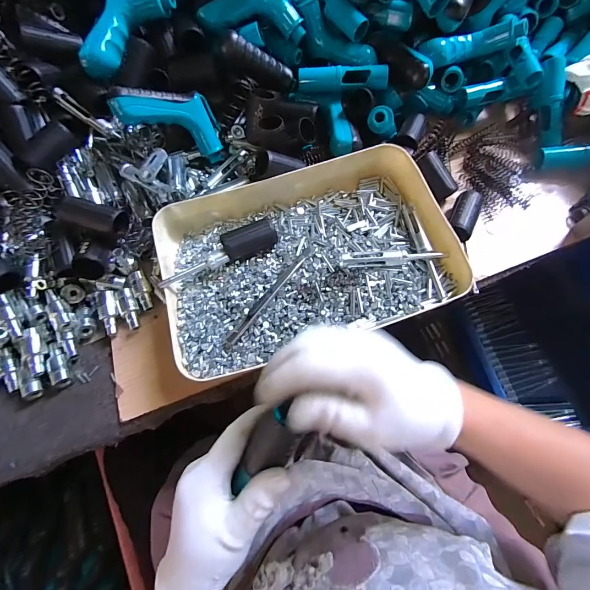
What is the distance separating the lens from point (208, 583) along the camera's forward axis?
24.3cm

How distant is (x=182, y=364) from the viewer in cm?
33.5

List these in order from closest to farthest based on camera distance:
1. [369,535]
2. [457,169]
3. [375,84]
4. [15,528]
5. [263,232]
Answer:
[369,535], [263,232], [375,84], [457,169], [15,528]

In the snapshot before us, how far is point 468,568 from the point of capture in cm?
23.0

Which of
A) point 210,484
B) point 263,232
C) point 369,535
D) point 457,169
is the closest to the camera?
point 210,484

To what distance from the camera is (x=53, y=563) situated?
614mm

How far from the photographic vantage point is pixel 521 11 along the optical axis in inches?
17.43

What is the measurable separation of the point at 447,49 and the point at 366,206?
9.78 inches

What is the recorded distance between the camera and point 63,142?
0.426m

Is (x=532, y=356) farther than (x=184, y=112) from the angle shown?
Yes

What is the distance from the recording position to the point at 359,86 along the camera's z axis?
419 mm

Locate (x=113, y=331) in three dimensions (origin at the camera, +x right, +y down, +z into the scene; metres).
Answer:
(-0.212, 0.040, 0.399)

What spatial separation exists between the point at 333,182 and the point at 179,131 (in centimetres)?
24.4

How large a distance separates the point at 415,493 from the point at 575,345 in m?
0.701

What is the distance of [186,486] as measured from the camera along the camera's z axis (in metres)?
0.254

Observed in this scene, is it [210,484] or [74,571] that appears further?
[74,571]

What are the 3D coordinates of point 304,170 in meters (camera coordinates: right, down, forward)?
(0.014, -0.159, 0.404)

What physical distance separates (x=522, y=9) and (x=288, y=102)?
14.92 inches

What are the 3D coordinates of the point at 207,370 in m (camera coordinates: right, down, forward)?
(-0.086, 0.073, 0.333)

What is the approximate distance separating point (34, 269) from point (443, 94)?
584 millimetres

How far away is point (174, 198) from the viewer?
42.0cm

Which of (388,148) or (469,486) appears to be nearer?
(388,148)

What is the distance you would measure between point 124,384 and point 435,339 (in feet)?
1.919
